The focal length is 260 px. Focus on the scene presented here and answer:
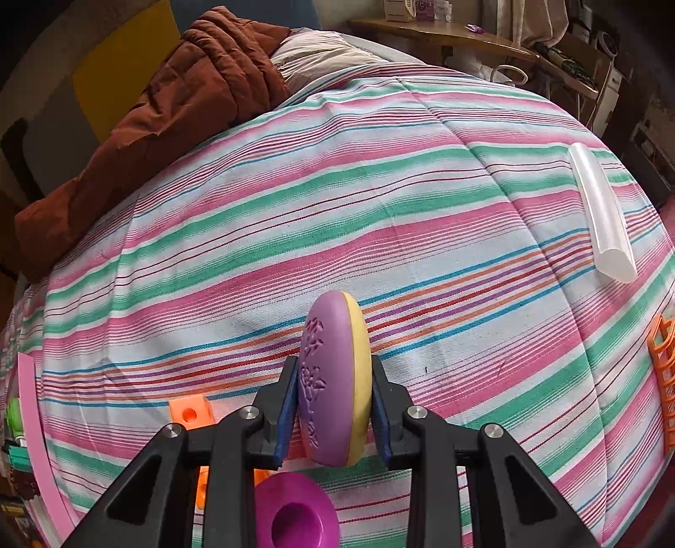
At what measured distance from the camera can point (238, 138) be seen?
0.223m

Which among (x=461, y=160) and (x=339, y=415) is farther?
(x=461, y=160)

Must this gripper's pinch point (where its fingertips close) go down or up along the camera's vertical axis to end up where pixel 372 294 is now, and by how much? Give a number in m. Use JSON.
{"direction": "up", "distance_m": 0.036}

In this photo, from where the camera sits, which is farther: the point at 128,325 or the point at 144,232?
the point at 144,232

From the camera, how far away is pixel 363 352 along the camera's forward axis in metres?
0.092

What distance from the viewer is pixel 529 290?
123 mm

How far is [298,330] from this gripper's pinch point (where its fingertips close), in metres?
0.026

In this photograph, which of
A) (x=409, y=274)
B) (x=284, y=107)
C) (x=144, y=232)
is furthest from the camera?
(x=284, y=107)

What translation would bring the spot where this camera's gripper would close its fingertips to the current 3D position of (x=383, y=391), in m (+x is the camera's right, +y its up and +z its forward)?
(0.018, 0.000, -0.039)

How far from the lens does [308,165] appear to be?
186 mm

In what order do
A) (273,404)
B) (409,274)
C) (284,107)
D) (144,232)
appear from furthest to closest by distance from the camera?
(284,107) → (144,232) → (409,274) → (273,404)

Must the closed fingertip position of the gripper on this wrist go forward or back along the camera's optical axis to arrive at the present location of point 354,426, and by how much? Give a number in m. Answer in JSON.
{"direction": "back", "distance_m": 0.044}

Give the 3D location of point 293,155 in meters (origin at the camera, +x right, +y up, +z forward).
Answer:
(-0.032, 0.117, 0.195)

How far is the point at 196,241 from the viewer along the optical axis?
0.173 meters

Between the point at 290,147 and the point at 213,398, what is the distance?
0.667 feet

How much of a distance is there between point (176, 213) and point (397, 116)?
0.223 metres

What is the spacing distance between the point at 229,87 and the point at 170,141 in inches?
3.69

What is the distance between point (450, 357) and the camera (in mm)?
118

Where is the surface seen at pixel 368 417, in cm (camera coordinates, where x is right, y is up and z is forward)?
(1.4, -4.6, 8.9)

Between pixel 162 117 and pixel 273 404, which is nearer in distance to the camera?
pixel 273 404

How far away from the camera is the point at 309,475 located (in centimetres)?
10.4

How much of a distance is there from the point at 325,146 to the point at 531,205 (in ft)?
0.571

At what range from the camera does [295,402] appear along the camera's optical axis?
0.324ft

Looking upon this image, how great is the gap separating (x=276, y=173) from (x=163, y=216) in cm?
11.3

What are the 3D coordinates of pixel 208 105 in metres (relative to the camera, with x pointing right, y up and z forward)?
(-0.138, 0.211, 0.207)

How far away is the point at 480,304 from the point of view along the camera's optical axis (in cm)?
12.6

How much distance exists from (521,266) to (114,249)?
1.140 ft
